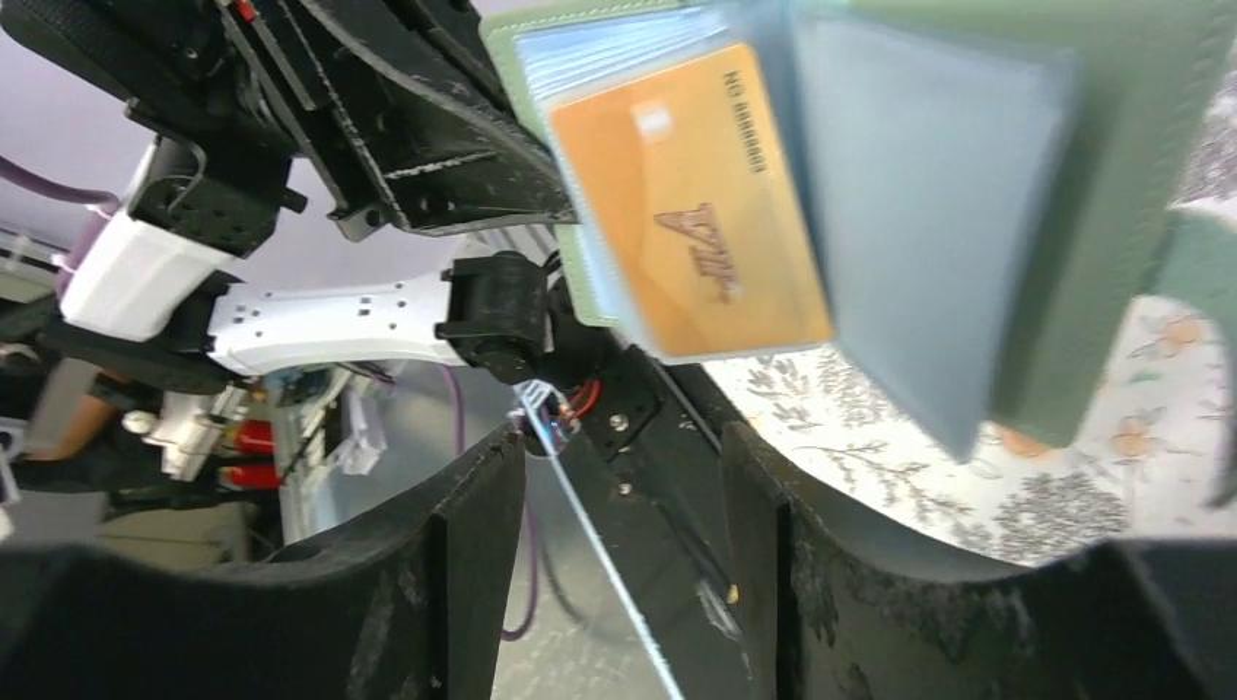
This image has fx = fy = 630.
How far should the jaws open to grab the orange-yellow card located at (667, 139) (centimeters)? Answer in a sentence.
The width of the orange-yellow card located at (667, 139) is 5.2 centimetres.
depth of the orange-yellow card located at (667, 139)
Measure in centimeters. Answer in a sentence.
Relative to the camera, the orange-yellow card located at (667, 139) sits at a depth of 15.4 centimetres.
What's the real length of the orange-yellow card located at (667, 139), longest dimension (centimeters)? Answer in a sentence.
Measured end to end, the orange-yellow card located at (667, 139) is approximately 8.0 centimetres.
